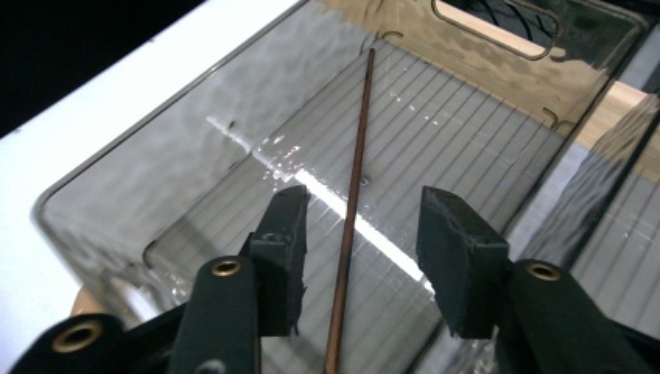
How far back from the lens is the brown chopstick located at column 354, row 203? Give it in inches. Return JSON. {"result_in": 8.1}
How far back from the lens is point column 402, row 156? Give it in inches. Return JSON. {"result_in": 8.9}
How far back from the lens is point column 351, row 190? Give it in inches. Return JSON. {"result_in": 8.3}
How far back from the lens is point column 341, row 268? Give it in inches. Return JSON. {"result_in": 7.3}
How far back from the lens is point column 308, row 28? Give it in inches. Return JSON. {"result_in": 8.3}
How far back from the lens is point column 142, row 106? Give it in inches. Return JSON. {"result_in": 10.4}
